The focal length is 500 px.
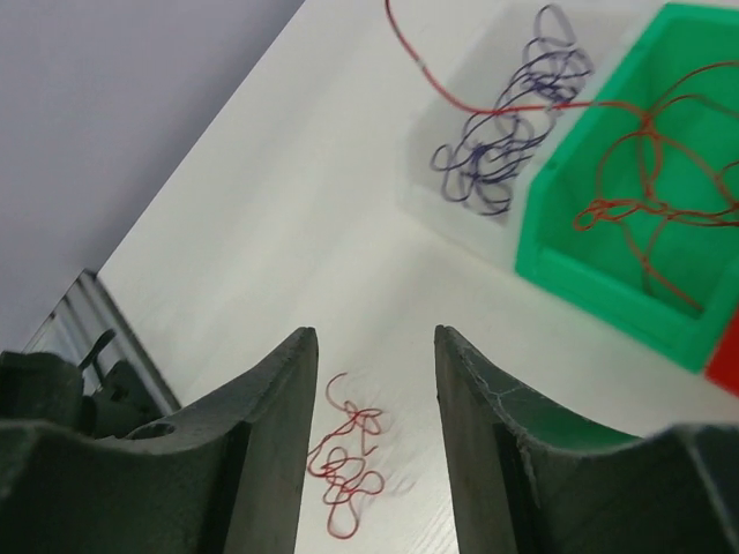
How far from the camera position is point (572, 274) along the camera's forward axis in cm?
29.5

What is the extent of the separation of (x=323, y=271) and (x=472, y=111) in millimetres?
189

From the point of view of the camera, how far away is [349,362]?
40.5 cm

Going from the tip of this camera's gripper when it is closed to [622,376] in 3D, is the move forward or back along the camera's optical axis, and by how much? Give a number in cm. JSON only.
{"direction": "forward", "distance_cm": 14.7}

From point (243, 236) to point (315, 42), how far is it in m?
0.28

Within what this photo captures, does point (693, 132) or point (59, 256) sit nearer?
point (693, 132)

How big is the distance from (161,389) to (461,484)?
47.4 cm

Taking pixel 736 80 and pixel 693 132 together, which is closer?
pixel 736 80

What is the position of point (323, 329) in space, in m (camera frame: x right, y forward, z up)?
(-0.039, 0.433, -0.045)

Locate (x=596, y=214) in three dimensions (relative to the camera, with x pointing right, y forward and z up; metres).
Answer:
(0.155, 0.336, 0.043)

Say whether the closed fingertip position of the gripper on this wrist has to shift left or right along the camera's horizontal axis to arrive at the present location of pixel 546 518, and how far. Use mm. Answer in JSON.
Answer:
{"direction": "right", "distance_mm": 19}

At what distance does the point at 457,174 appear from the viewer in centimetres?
41.5

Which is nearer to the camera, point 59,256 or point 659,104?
point 659,104

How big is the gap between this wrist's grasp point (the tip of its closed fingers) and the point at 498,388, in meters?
0.06

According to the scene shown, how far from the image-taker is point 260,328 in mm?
473

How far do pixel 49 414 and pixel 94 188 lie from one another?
1.242 ft

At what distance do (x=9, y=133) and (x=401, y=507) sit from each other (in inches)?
23.52

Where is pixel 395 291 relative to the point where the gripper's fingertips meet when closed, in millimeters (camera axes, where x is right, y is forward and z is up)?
(20, 260, 5)

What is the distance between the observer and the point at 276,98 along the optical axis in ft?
2.04

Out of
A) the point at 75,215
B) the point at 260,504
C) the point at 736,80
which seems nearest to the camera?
the point at 260,504

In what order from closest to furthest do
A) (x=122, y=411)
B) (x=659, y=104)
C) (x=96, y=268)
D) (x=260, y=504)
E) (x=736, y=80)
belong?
(x=260, y=504) < (x=736, y=80) < (x=659, y=104) < (x=122, y=411) < (x=96, y=268)

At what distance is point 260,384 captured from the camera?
97 mm

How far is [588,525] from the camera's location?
46mm

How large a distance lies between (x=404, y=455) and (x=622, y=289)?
182 mm

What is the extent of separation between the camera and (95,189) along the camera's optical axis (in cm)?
66.7

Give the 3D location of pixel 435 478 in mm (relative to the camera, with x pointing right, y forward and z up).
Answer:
(44, 330, -134)

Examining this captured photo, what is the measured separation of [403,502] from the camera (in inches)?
13.17
